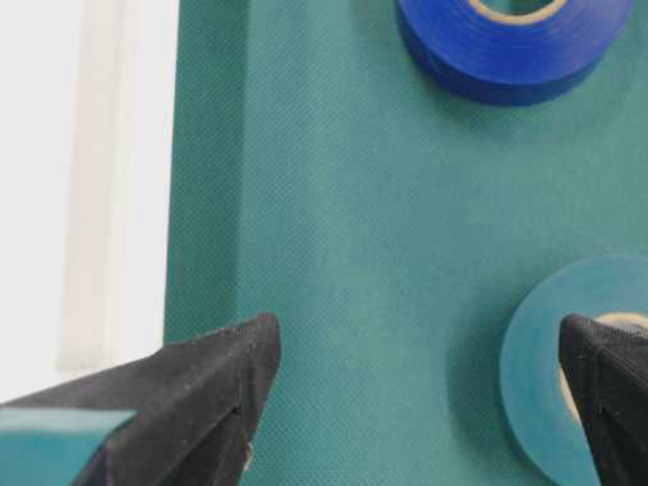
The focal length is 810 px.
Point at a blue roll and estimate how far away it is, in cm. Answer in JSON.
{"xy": [490, 56], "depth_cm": 24.3}
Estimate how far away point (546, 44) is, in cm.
24.4
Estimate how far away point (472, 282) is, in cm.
24.9
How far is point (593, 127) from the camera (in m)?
0.259
